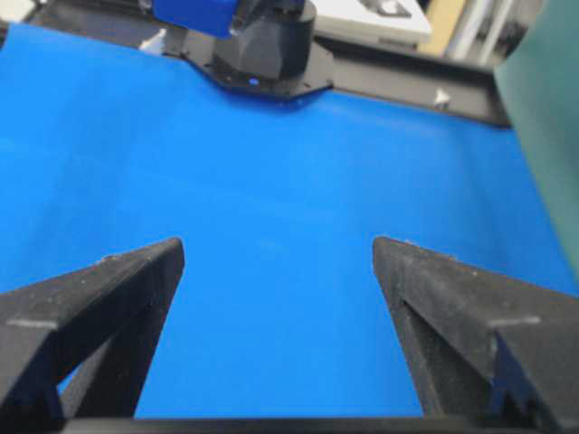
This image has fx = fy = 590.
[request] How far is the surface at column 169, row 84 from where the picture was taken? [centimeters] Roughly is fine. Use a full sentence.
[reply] From where the picture was taken, the surface at column 169, row 84 is about 71 cm away.
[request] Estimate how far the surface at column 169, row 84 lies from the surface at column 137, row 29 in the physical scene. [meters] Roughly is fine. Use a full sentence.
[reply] From the surface at column 137, row 29 to the surface at column 169, row 84 it is 0.15 m.
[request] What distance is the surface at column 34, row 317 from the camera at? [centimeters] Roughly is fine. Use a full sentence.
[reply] From the lens, the surface at column 34, row 317 is about 9 cm away.
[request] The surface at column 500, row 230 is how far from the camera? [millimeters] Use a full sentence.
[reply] From where the picture was taken, the surface at column 500, row 230 is about 643 mm away.
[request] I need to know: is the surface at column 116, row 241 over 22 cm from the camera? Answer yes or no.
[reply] yes
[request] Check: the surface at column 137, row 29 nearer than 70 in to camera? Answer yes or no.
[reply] yes
